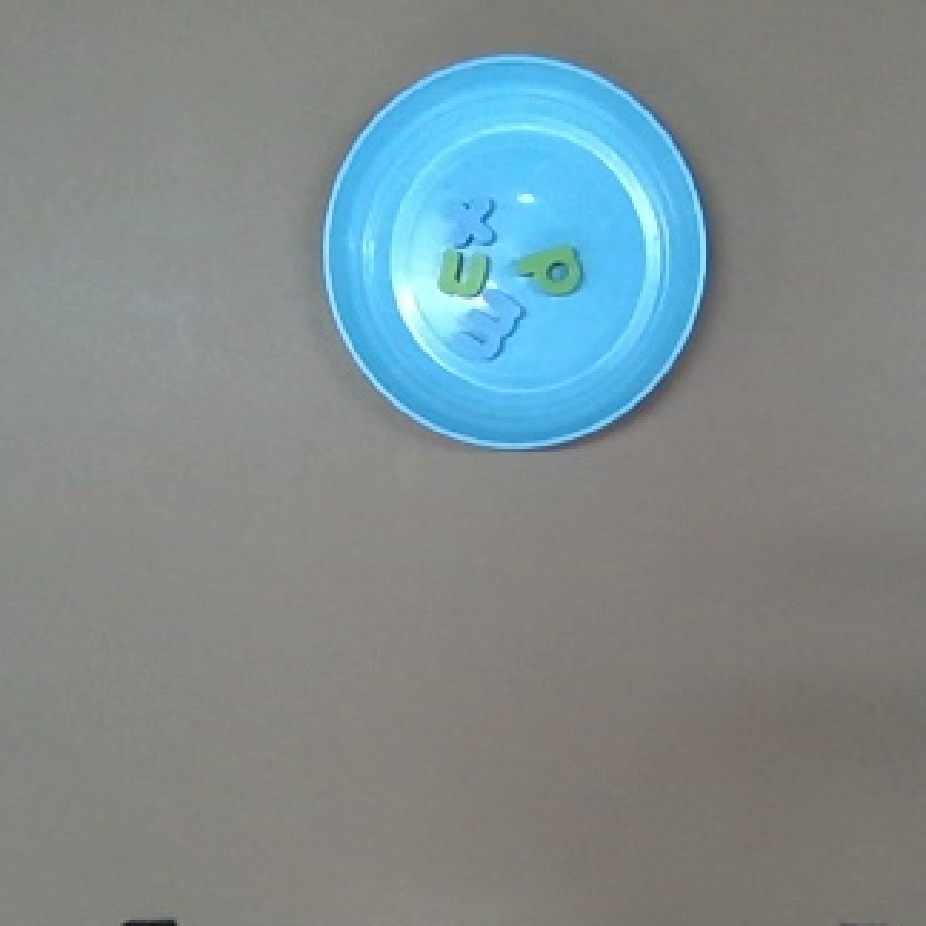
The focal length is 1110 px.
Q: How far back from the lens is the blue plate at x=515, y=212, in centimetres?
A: 58.9
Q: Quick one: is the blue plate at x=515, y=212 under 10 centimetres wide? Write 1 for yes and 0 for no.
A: 0
